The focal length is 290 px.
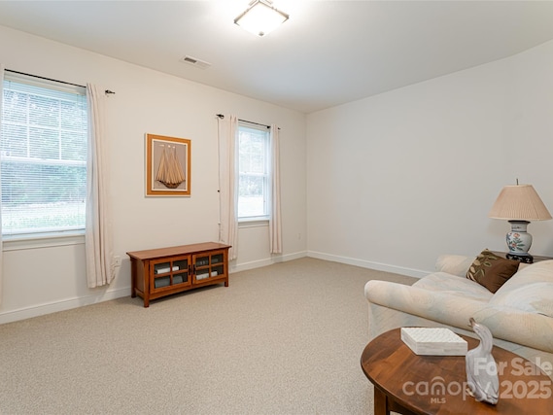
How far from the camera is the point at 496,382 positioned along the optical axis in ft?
3.18

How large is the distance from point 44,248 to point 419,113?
4.87 metres

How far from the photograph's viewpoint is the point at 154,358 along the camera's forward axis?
208 centimetres

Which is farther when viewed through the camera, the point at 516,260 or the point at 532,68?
the point at 532,68

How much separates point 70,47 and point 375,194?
4.38m

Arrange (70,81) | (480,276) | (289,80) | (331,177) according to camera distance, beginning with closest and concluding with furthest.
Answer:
(480,276), (70,81), (289,80), (331,177)

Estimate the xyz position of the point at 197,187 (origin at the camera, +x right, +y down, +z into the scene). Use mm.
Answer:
(-1119, -288, 4069)

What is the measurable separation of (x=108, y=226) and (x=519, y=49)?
15.9 feet

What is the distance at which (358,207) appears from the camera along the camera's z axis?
16.2 feet

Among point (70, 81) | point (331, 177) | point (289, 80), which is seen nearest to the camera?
point (70, 81)

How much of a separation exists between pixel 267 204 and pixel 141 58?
9.15 ft

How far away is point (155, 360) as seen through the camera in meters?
2.06

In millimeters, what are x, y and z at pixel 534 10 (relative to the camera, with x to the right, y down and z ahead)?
(2183, -1677, 2581)

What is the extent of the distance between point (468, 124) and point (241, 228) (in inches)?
133

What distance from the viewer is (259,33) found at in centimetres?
256

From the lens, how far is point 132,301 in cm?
321

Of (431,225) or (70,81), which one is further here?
(431,225)

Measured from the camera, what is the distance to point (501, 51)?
329 cm

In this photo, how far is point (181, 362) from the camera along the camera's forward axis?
204cm

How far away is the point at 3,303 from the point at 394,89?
536 centimetres

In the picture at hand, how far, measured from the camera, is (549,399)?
988 millimetres

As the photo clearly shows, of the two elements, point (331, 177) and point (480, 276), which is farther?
point (331, 177)

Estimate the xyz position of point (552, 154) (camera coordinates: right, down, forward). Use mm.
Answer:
(2861, -555, 3164)
